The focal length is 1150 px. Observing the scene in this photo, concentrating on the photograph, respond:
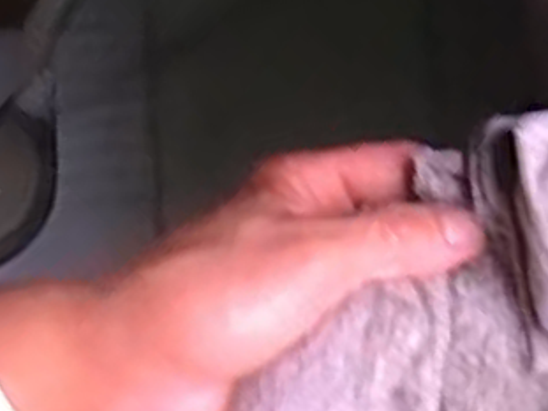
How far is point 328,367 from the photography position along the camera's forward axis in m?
0.316

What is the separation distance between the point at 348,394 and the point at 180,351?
0.047 m

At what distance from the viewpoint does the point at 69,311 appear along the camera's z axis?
320 millimetres

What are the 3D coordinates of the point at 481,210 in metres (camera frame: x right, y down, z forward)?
(0.060, 0.001, 0.329)

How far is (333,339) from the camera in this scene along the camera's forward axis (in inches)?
12.50

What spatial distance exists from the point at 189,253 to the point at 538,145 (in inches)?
3.97

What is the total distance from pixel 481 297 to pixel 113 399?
0.108m

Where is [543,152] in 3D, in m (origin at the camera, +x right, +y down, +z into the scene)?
(0.075, -0.015, 0.317)

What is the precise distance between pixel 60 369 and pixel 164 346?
0.029 meters

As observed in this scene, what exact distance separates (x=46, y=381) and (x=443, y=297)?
113mm

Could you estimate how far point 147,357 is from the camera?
31.6cm

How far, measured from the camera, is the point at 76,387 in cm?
31.9

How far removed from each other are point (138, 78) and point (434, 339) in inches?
41.77

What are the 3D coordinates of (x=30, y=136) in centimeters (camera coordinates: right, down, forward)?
(-26.7, -7.6, 132.9)

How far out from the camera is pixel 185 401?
327 millimetres

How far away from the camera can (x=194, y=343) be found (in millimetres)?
314

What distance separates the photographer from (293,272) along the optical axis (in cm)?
31.4

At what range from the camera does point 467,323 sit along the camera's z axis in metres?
0.331
